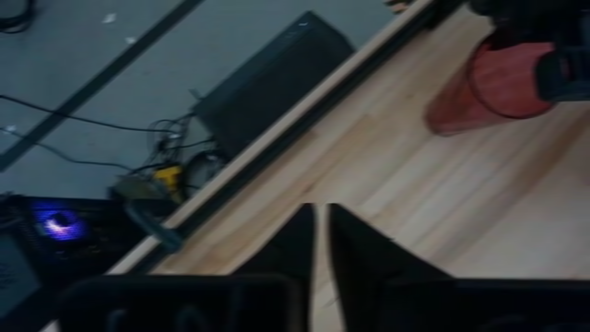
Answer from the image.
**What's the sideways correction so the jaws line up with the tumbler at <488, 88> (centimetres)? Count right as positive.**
17.0

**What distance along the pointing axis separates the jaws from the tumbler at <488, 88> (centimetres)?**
19.4

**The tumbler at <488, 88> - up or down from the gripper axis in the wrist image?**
up

